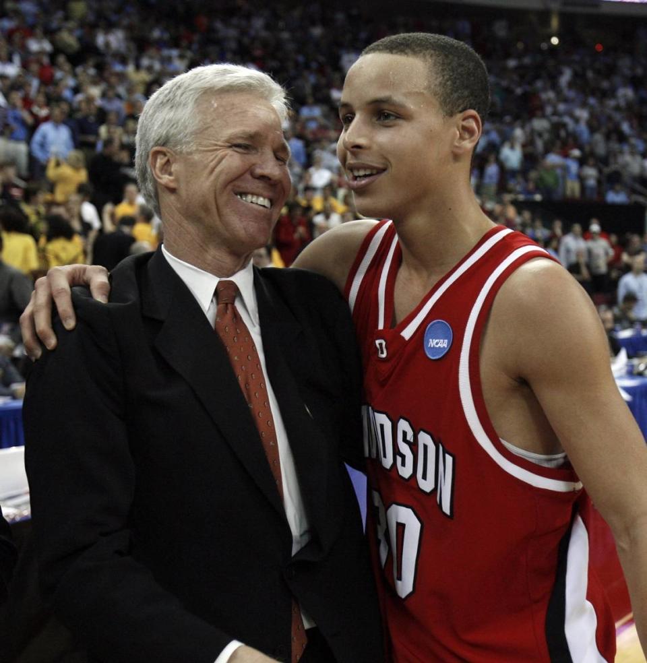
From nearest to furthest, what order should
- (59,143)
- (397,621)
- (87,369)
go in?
(87,369), (397,621), (59,143)

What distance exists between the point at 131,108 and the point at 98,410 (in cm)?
1061

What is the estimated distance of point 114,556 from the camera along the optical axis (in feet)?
4.23

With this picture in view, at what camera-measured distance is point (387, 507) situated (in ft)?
5.58

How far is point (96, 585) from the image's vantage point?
127 cm

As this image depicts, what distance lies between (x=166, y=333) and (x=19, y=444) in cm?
324

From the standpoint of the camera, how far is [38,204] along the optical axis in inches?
311

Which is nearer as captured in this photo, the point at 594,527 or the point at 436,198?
the point at 436,198

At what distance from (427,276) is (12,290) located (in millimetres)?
4310

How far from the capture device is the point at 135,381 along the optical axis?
1.40 m

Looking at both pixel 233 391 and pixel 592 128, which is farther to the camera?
pixel 592 128

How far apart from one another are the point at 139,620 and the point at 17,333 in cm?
457

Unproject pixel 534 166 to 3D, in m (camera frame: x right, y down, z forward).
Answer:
(4.28, -3.36, 17.31)

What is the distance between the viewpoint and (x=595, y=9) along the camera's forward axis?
23.0 metres

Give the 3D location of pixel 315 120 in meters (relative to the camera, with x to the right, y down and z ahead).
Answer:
(-0.14, -3.51, 14.22)

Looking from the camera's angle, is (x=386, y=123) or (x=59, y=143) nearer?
(x=386, y=123)

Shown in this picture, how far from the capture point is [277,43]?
1756 cm

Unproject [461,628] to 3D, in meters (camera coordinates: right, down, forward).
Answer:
(0.26, 0.55, 1.59)

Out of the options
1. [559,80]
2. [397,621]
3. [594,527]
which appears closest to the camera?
[397,621]

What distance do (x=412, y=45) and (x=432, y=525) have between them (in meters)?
0.94

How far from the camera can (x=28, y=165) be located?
952 cm

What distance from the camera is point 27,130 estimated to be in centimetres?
990

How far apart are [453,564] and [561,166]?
16.2 m
